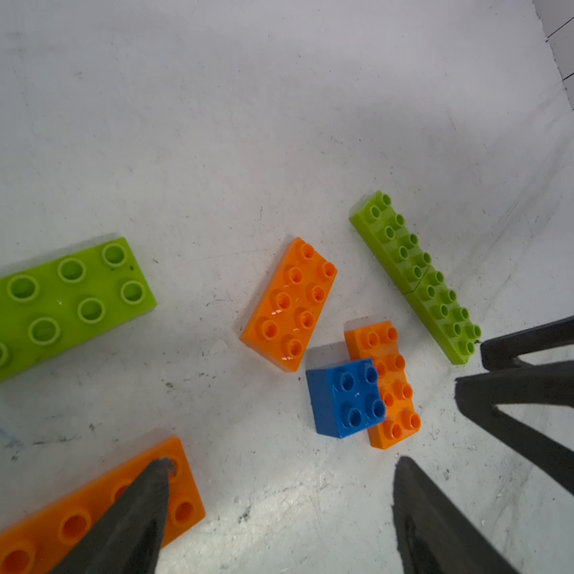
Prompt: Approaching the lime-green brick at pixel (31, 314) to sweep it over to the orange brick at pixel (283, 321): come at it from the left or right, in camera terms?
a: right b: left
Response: b

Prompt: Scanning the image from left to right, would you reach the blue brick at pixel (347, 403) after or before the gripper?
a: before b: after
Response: b

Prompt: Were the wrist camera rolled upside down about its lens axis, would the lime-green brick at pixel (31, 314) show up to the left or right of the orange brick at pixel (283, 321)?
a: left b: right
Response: b

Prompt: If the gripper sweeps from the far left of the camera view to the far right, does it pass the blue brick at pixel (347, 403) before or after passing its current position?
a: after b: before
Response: a

